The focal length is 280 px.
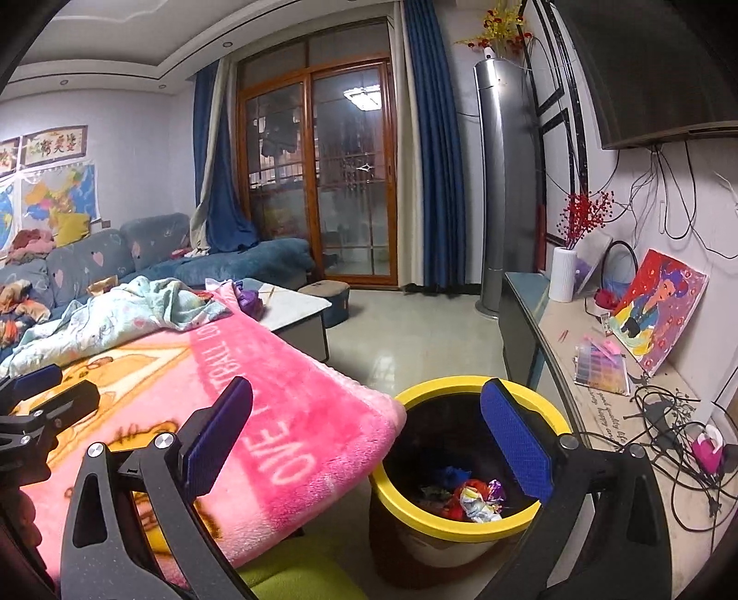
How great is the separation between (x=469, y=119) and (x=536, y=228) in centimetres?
98.1

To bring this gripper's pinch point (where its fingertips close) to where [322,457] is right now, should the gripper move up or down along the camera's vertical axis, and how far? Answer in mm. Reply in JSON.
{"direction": "down", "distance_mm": 114}

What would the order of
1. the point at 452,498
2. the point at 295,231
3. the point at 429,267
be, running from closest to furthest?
the point at 452,498 → the point at 429,267 → the point at 295,231

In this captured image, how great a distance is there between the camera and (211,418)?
2.94 inches

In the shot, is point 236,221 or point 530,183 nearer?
point 530,183

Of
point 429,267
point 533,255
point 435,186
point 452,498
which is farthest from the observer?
point 429,267

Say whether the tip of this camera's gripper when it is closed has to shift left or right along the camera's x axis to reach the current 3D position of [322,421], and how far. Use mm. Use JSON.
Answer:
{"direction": "left", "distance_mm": 51}

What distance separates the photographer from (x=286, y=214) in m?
2.72

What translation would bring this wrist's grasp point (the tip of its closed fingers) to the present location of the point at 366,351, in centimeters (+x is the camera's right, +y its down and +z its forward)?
(-0.7, 22.8, 141.1)

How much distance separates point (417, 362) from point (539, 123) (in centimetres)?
179.9

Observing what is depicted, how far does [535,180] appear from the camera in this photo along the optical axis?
59.42 inches

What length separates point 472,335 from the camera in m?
1.62

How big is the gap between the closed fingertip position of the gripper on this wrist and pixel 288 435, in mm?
200

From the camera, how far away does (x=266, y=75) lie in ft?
7.17

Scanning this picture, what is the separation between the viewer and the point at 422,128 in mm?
1766

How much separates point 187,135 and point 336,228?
229.6cm

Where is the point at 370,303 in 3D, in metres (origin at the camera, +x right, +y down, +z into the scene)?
(0.028, 0.009, 2.216)

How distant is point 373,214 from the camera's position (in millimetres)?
2500

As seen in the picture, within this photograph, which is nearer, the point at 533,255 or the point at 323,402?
the point at 323,402

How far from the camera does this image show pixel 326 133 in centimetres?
233.3

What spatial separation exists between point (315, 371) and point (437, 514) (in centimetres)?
30.5

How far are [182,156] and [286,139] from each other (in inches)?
57.35

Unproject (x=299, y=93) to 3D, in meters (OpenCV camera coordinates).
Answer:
(-0.669, -2.062, 2.175)

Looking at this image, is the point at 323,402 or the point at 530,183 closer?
the point at 323,402

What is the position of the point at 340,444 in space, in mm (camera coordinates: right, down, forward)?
(-27, 144, 263)

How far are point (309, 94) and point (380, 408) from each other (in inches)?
111.61

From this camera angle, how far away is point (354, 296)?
7.859ft
